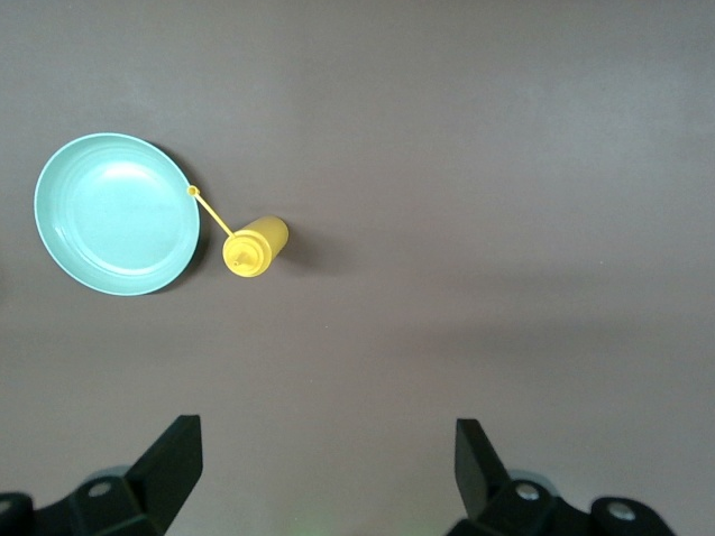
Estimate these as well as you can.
Query: Find the distance between the spot at pixel [212, 458] and the camera.
1: 17.1 inches
2: 36.4 inches
3: 53.2 inches
4: 24.9 inches
Result: 4
Query: Find the distance between the spot at pixel [221, 167] and the camera.
1: 212.3 inches
2: 98.8 inches
3: 46.0 inches
4: 21.4 inches
Result: 4
Query: Find the distance between the spot at pixel [423, 257] and the camera.
1: 11.4 inches
2: 5.7 inches
3: 22.5 inches
Result: 3
Query: Find the distance between the spot at pixel [154, 77] and the camera.
1: 61.5 inches
2: 35.5 inches
3: 20.5 inches
Result: 3
